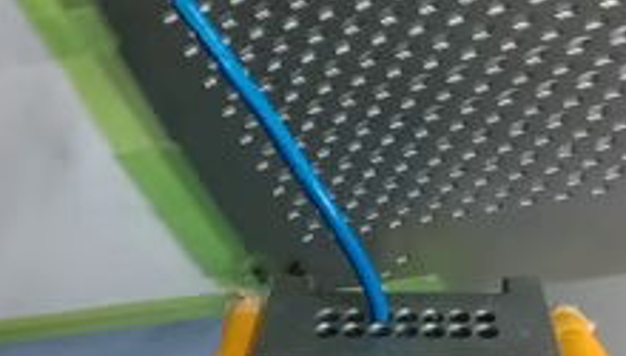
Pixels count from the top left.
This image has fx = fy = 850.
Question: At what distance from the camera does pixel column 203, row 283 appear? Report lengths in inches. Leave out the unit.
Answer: 23.5

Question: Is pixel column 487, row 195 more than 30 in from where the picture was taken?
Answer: no

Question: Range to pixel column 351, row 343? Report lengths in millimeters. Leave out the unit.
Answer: 112

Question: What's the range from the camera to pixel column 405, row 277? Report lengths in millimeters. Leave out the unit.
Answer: 534

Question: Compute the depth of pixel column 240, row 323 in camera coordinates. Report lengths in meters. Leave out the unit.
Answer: 0.122

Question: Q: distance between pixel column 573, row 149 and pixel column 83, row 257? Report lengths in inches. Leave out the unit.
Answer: 13.7

